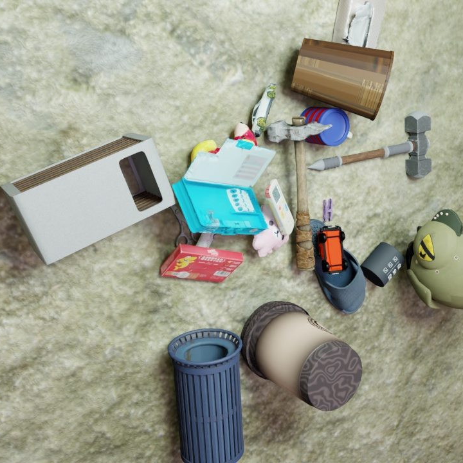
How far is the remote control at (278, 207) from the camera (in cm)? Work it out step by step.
Opposite edges: (269, 183), (290, 233)
Physical size parallel to the image plane ≈ 10.5 cm
Size in the image = √((290 - 269)² + (233 - 183)²) = 54 px
Focal length ≈ 590 px
Distance from the camera = focal length × physical size / size in the image = 590 × 10.5 / 54 = 114.7 cm
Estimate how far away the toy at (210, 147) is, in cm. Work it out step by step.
Opposite edges: (190, 152), (256, 135)
Physical size parallel to the image plane ≈ 12.7 cm
Size in the image = √((256 - 190)² + (152 - 135)²) = 68 px
Distance from the camera = focal length × physical size / size in the image = 590 × 12.7 / 68 = 110.2 cm
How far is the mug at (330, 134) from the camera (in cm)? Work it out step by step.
Opposite edges: (300, 115), (347, 115)
Physical size parallel to the image plane ≈ 9.5 cm
Size in the image = 347 - 300 = 47 px
Distance from the camera = focal length × physical size / size in the image = 590 × 9.5 / 47 = 119.3 cm
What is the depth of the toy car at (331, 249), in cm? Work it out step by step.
Opposite edges: (330, 226), (333, 273)
Physical size parallel to the image plane ≈ 9.7 cm
Size in the image = √((333 - 330)² + (273 - 226)²) = 47 px
Distance from the camera = focal length × physical size / size in the image = 590 × 9.7 / 47 = 121.8 cm
